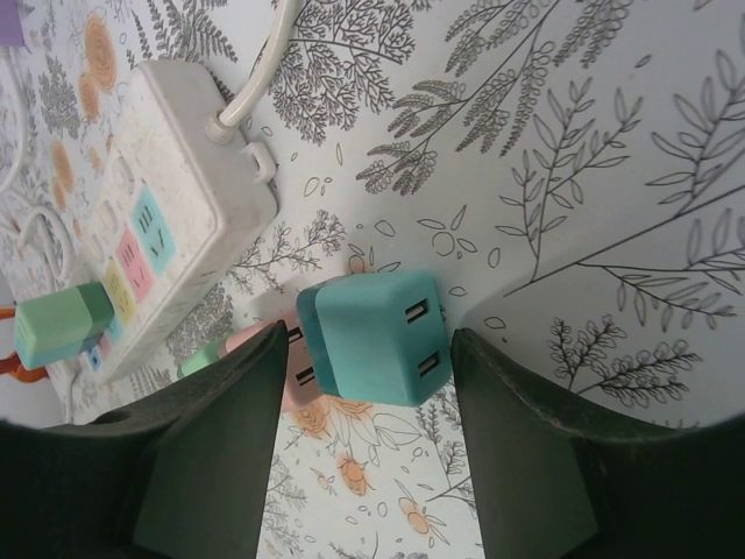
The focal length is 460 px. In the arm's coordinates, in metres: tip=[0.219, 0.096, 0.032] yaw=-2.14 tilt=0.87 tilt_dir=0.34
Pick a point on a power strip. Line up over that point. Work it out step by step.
Power strip: at (184, 203)
Spot straight below the gripper: (369, 336)
Offset right in the picture: about -0.092 m
Offset up in the picture: about 0.032 m
Picture right, in the arm's axes = (cos(yaw), sin(yaw)) = (cos(-2.14), sin(-2.14)) = (-0.539, -0.842)
Picture up, in the arm's axes = (-sin(yaw), cos(yaw)) = (0.842, -0.539)
Move = offset right * picture right + offset up * picture up = -0.092 * (-0.539, -0.842) + 0.032 * (0.842, -0.539) = (0.077, 0.060) m
Target = tip + move = (0.219, 0.096) + (0.077, 0.060) = (0.296, 0.156) m
Distance to move = sqrt(0.077^2 + 0.060^2) = 0.098 m
Already lined up (within 0.02 m)? 0.098 >= 0.02, so no
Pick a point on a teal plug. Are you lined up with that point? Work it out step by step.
Teal plug: at (61, 325)
Spot straight below the gripper: (369, 336)
Offset right in the picture: about -0.211 m
Offset up in the picture: about -0.054 m (measured in the arm's xy plane; from this camera angle, the point appears above the landing spot)
Picture right, in the arm's axes = (cos(yaw), sin(yaw)) = (cos(-2.14), sin(-2.14)) = (-0.539, -0.842)
Picture up, in the arm's axes = (-sin(yaw), cos(yaw)) = (0.842, -0.539)
Move = offset right * picture right + offset up * picture up = -0.211 * (-0.539, -0.842) + (-0.054) * (0.842, -0.539) = (0.068, 0.207) m
Target = tip + move = (0.219, 0.096) + (0.068, 0.207) = (0.287, 0.303) m
Distance to move = sqrt(0.068^2 + 0.207^2) = 0.218 m
Lined up (within 0.02 m)? 0.218 >= 0.02, so no
